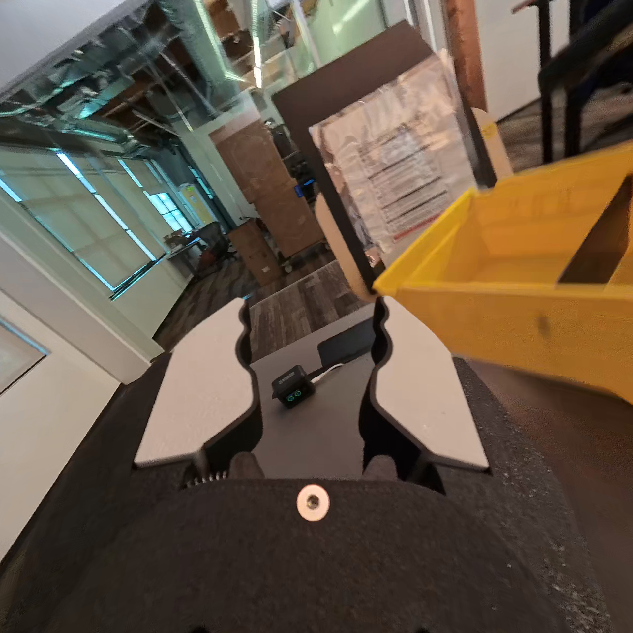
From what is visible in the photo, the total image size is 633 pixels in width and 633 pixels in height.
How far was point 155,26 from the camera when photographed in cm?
301.9

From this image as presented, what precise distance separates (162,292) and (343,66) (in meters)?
4.95

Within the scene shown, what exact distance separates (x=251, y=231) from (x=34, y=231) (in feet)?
6.70

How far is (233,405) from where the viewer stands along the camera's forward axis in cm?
7.2

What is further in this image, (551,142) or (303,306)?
(303,306)

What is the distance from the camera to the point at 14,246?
7.427 feet

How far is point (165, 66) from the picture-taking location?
4.12m

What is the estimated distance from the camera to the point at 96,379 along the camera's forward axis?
280.7 centimetres

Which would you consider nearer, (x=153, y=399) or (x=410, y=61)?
(x=153, y=399)

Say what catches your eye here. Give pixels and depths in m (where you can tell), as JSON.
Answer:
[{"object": "plastic-wrapped board", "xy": [394, 178], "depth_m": 0.467}, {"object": "yellow bin", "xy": [513, 308], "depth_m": 0.201}, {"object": "white cable", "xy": [325, 372]}, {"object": "dark table", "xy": [308, 438], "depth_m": 0.494}]

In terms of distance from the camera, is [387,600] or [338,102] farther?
[338,102]

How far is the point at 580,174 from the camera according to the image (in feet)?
0.91

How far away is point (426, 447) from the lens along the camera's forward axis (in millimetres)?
63

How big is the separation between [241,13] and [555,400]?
4246 mm

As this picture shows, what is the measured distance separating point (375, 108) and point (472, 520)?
0.55 meters

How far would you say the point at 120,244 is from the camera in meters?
4.39

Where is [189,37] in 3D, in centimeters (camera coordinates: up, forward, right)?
(351.9, 334.9, -159.9)

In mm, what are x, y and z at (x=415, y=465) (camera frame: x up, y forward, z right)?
(-36, 64, 24)
